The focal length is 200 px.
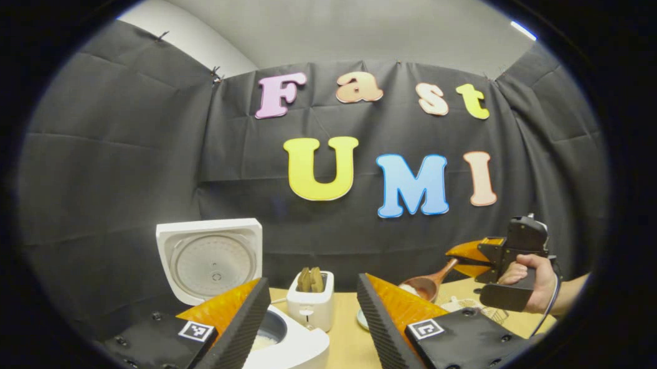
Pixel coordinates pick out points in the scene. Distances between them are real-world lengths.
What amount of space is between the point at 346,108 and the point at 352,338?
113.1cm

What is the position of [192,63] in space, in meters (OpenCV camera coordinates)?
(-0.867, -0.946, 0.847)

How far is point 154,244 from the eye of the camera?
59.7cm

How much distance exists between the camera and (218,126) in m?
1.016

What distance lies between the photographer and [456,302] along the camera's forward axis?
1.732 feet

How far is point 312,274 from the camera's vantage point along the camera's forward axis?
58.2 centimetres

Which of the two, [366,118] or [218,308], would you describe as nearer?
[218,308]

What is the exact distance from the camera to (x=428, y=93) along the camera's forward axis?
908mm

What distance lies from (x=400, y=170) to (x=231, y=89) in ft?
3.856

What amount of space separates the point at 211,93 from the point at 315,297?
1457mm

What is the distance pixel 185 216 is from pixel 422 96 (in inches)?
57.65

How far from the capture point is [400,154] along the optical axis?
90.3cm

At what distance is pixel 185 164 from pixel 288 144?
1.909 feet

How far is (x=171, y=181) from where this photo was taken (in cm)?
76.2

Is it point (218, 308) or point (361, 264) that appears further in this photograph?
point (361, 264)

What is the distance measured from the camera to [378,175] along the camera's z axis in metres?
0.910

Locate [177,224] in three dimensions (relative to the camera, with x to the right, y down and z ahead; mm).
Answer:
(-305, 92, 311)

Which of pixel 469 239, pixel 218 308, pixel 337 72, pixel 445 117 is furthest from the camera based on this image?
pixel 337 72

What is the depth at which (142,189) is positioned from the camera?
58.7cm

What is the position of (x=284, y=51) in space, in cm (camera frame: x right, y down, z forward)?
(-55.3, -211.6, 214.0)

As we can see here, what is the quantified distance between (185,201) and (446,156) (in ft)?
4.476

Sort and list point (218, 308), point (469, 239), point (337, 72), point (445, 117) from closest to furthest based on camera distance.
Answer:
point (218, 308), point (469, 239), point (445, 117), point (337, 72)
